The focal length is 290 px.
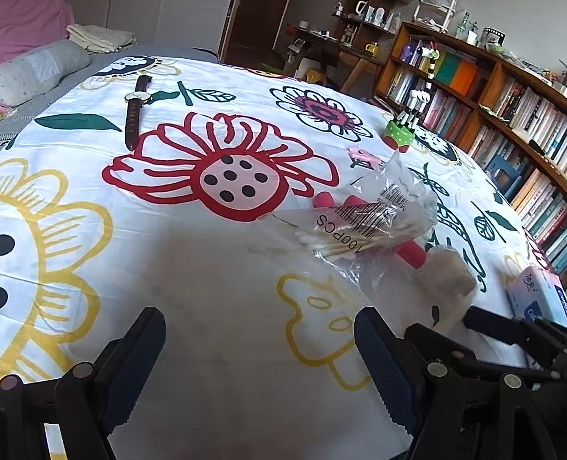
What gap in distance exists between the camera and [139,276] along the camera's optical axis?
0.466 feet

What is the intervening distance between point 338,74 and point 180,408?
275.4 cm

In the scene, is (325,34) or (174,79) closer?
(174,79)

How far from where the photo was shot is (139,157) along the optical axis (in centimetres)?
20.8

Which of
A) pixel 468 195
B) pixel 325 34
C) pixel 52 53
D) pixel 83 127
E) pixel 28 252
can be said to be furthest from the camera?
pixel 325 34

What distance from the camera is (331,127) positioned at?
1.183 feet

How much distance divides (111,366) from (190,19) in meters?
3.62

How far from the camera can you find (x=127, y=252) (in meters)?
0.15

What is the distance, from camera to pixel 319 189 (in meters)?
0.25

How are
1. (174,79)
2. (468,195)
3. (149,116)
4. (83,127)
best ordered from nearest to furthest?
(83,127), (149,116), (174,79), (468,195)

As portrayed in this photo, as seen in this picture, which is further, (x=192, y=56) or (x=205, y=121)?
(x=192, y=56)

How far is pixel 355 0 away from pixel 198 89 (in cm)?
248.9

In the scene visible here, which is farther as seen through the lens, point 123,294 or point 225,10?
point 225,10

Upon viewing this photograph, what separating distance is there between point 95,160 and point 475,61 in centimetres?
156.7

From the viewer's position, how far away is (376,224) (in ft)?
0.56

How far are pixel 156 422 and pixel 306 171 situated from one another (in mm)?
227

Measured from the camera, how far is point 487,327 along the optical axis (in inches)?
6.94

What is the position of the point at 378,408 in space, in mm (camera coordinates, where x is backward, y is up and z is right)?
(-132, -97, 54)

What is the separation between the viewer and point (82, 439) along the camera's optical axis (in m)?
0.04

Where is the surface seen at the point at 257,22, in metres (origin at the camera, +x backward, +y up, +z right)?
(-4.064, 3.593, -0.384)

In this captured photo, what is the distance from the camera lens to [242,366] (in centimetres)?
12.8

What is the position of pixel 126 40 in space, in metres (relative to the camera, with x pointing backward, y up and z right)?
(-1.610, 1.449, -1.151)

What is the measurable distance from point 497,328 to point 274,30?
545.1cm
